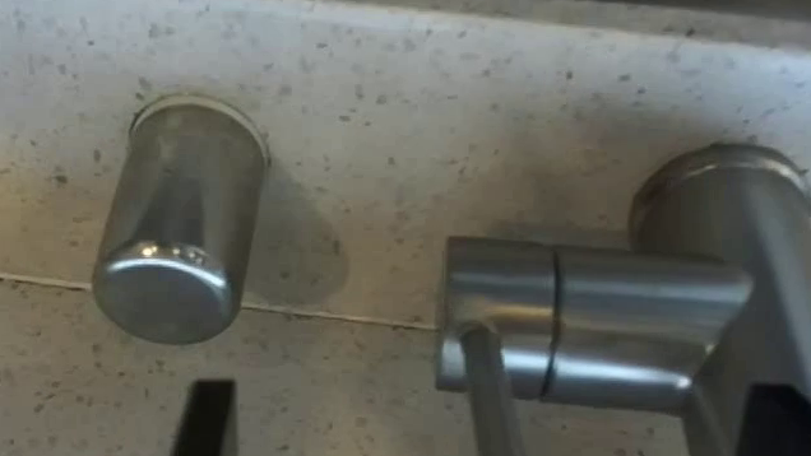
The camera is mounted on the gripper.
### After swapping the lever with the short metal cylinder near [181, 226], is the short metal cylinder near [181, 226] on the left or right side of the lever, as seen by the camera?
right

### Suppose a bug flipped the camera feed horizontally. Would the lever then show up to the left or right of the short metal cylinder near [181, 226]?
left

